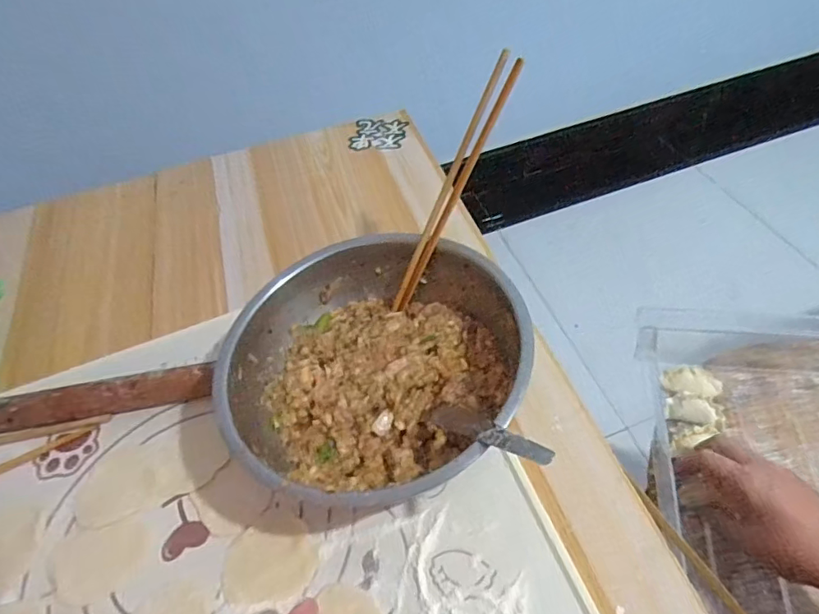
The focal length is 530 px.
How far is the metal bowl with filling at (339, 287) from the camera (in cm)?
42.3
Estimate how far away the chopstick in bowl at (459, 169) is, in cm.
44.0
